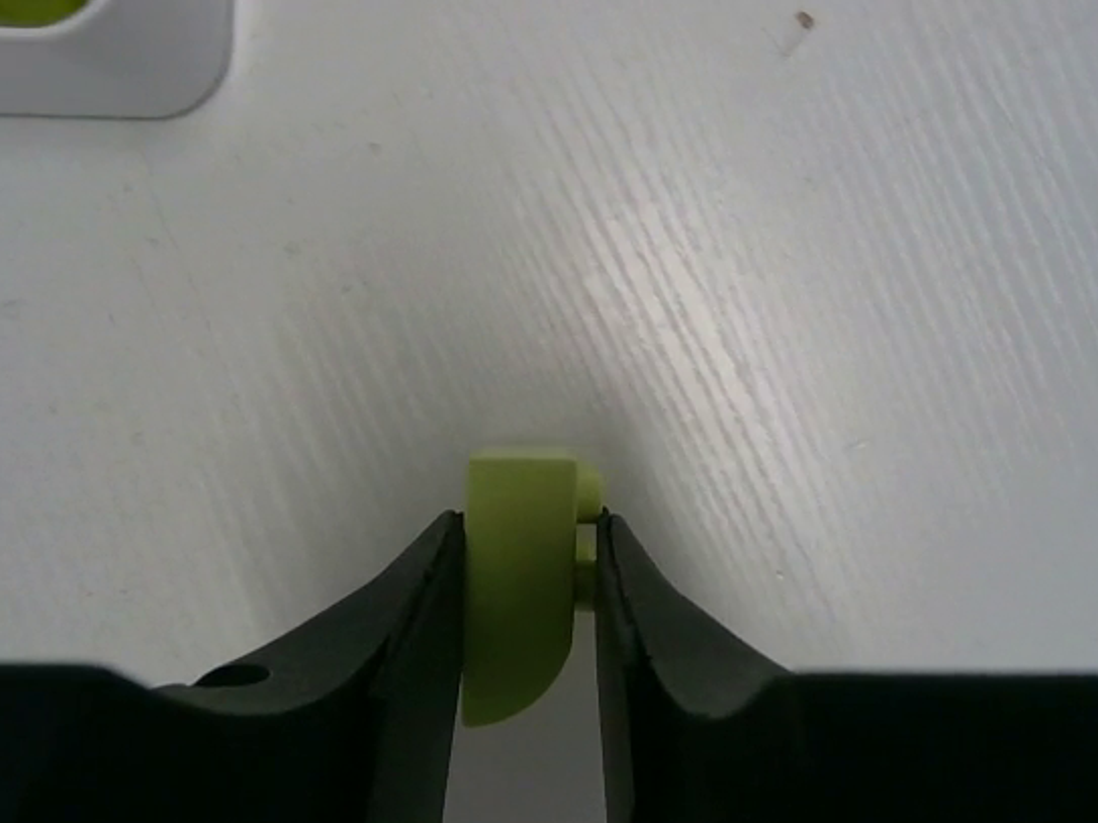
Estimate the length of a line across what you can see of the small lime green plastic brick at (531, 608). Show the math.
Actual size ~ 4.4 cm
Endpoints: (529, 704), (535, 451)
Size in the image = sqrt((535 - 529)**2 + (704 - 451)**2) = 253 px
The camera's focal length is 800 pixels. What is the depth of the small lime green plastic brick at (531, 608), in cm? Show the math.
Depth = focal length * actual size / size in the image = 800 * 4.4 / 253 = 13.9 cm
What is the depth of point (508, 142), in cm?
16.4
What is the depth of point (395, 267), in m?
0.166
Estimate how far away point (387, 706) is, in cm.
7.5
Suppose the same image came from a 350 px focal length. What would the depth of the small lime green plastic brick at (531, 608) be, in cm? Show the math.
Depth = focal length * actual size / size in the image = 350 * 4.4 / 253 = 6.1 cm
